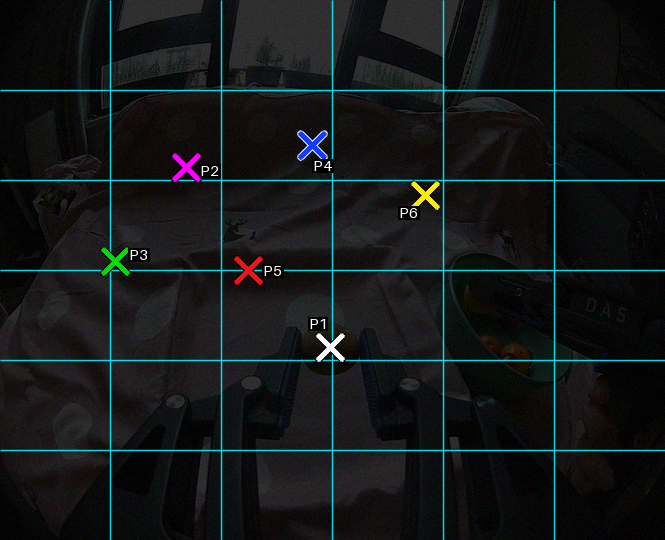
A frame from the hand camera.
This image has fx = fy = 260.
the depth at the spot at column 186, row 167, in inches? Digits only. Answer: 17.0
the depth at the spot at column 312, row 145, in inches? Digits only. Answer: 19.3
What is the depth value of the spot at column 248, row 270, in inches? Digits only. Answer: 11.6
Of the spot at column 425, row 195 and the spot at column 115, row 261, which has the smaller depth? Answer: spot at column 115, row 261
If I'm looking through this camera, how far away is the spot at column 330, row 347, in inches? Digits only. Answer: 4.3
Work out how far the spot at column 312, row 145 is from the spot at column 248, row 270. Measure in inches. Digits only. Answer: 13.1
